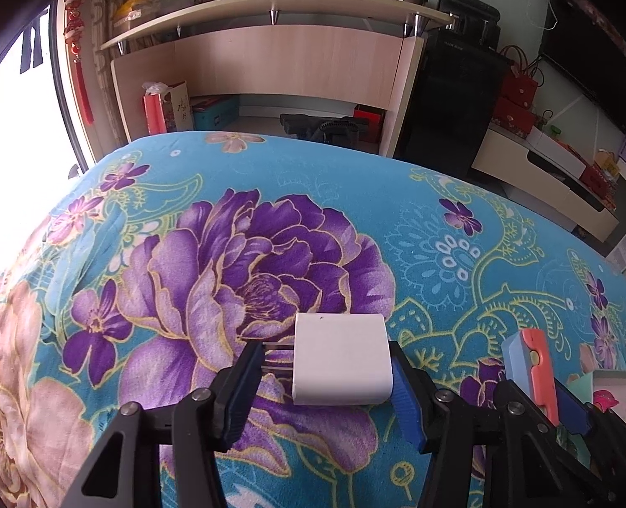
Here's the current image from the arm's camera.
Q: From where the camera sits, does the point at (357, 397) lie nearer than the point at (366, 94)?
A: Yep.
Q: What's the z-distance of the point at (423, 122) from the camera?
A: Its depth is about 94.1 centimeters.
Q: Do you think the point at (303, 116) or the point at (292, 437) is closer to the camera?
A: the point at (292, 437)
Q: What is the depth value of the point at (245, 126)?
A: Looks like 131.4 centimeters.
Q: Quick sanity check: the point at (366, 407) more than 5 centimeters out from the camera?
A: Yep.
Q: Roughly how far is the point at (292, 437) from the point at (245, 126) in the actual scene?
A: Close to 151.4 centimeters.
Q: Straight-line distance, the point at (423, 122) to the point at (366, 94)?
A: Roughly 32.4 centimeters.
